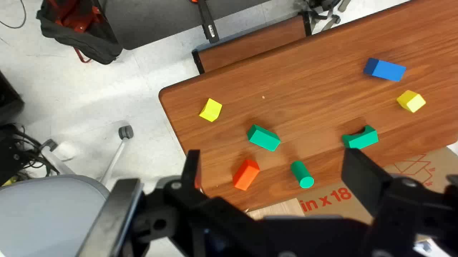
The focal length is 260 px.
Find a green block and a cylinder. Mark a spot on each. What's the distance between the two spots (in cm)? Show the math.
Green block: pixel (264, 138), depth ≈ 53.1 cm
Cylinder: pixel (306, 180), depth ≈ 55.9 cm
Gap across the image ≈ 12.9 cm
Depth gap = 55.9 − 53.1 = 2.8 cm
Total distance = √(gap across the image² + depth gap²) = √(12.9² + 2.8²) = 13.2 cm
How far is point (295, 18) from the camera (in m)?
1.118
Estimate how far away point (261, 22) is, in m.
1.198
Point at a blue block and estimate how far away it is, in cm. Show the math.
Location: (380, 69)
Opposite edges: (366, 65), (402, 74)
Apparent size = √((402 − 366)² + (74 − 65)²) = 37 px
True size ≈ 6.9 cm
Depth = focal length × true size ÷ apparent size = 260 × 6.9 ÷ 37 = 48.5 cm
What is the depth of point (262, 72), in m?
0.502
